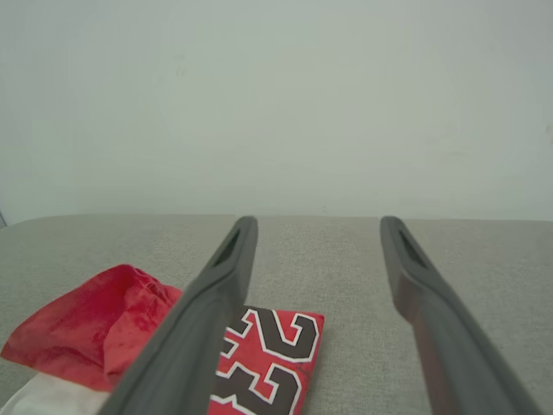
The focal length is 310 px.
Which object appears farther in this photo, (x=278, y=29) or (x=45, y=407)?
(x=278, y=29)

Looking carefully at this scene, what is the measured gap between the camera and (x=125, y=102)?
73.6 cm

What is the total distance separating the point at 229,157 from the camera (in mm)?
712

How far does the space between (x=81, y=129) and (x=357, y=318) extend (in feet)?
2.652

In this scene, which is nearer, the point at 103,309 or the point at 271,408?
the point at 271,408

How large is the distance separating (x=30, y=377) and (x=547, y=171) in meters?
0.794

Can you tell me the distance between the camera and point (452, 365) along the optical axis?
0.187ft

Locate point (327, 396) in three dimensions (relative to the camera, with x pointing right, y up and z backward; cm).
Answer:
(3.7, -13.9, -22.4)

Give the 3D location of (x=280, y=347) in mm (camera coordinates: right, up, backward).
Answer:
(3, -106, -237)

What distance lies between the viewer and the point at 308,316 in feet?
0.843

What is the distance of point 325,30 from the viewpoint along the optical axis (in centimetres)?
55.2

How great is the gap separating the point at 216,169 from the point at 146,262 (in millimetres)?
343

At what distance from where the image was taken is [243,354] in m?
0.230

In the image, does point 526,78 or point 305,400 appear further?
point 526,78

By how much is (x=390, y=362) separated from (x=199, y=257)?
0.273m

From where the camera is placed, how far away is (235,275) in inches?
3.34

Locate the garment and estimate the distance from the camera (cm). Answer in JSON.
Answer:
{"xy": [266, 364], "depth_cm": 22.5}

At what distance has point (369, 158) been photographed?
619 mm
